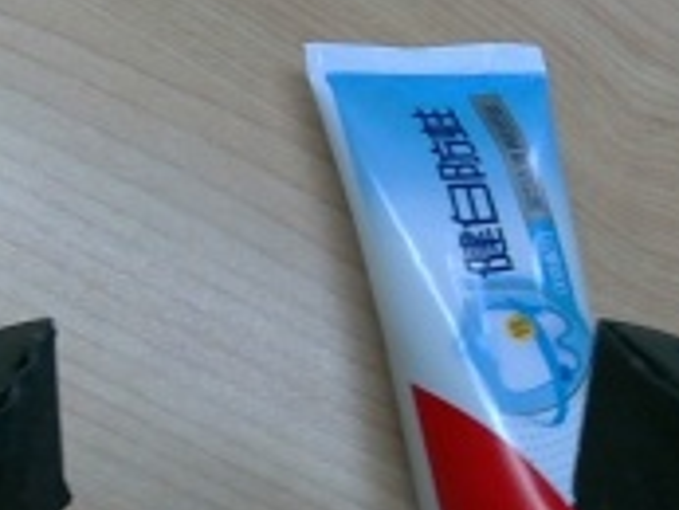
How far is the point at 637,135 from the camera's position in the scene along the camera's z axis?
21.8 centimetres

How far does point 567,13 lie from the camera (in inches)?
8.74

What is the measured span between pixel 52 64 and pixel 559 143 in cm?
11.8

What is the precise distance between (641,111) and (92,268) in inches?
5.43

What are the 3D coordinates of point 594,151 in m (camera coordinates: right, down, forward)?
(0.060, -0.024, 0.213)

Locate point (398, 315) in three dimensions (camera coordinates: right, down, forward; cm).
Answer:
(1.1, 1.2, 17.0)

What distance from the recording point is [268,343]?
0.179 meters

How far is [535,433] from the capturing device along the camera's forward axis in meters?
0.158

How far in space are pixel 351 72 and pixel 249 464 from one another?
87mm

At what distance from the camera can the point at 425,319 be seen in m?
0.168

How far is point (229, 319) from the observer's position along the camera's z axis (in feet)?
0.583

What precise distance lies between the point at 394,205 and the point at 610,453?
0.088 m

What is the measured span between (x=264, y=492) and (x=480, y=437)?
0.148ft

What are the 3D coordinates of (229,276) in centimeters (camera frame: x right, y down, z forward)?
(-2.4, 0.5, 18.0)

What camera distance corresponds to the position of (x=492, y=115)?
194 mm

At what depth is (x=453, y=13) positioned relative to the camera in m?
0.213

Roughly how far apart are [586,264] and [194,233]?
91 mm

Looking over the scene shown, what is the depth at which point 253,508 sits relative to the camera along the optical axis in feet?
0.551
